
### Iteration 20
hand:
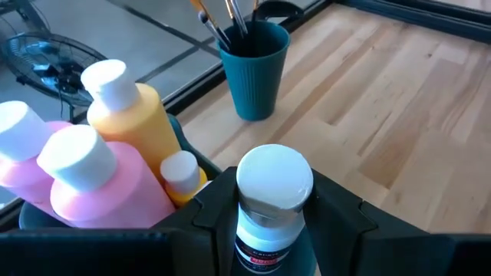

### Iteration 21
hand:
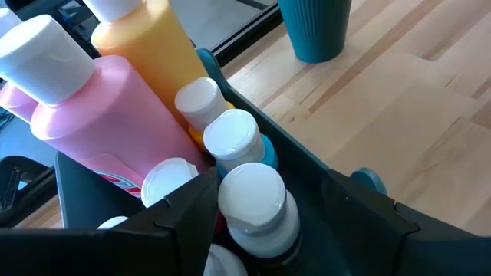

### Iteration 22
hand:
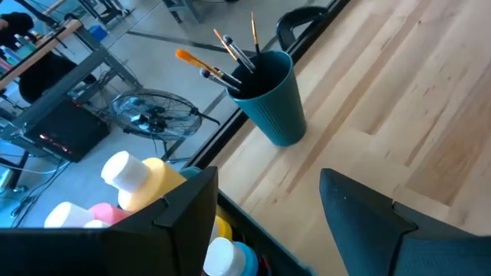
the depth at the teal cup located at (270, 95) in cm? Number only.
25.5
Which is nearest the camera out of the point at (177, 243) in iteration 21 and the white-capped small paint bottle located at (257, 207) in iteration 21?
point at (177, 243) in iteration 21
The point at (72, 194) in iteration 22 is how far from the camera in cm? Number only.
214.2
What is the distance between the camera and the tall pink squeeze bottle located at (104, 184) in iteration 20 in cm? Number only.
12.5
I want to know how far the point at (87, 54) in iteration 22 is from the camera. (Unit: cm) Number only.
277.4
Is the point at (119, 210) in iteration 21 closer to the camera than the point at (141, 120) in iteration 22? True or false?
true
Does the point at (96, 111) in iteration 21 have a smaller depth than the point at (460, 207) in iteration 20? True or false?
true
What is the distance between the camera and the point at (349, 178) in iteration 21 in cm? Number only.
9.1
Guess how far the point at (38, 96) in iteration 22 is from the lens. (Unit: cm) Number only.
248.6
